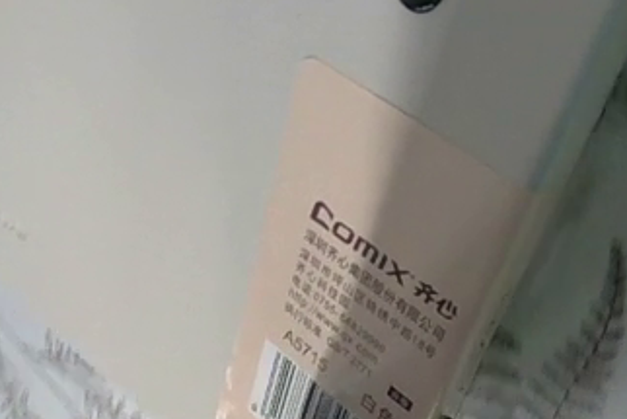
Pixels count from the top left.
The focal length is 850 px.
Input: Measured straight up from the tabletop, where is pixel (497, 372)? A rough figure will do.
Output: About 0 centimetres
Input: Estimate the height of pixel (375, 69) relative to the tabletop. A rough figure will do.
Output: About 3 centimetres
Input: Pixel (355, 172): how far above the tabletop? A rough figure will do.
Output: About 3 centimetres
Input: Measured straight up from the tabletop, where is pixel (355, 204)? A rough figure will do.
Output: About 3 centimetres
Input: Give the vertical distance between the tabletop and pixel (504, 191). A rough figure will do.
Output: About 3 centimetres
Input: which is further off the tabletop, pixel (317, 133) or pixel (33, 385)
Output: Pixel (317, 133)
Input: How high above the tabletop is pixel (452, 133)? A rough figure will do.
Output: About 3 centimetres
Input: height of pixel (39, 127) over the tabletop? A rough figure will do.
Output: About 2 centimetres
